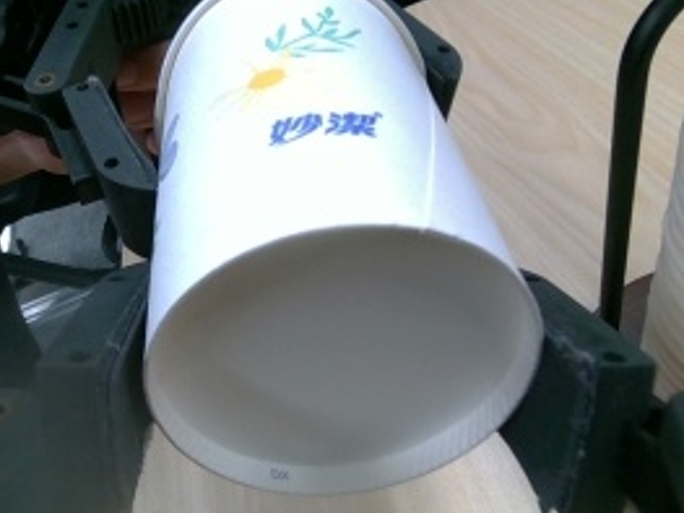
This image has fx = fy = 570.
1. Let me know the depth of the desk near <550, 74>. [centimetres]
That's 35.5 centimetres.
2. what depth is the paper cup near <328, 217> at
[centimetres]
Around 6.2 centimetres.
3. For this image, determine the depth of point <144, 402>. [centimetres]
7.4 centimetres, roughly.
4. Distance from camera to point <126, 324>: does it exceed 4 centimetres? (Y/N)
Y
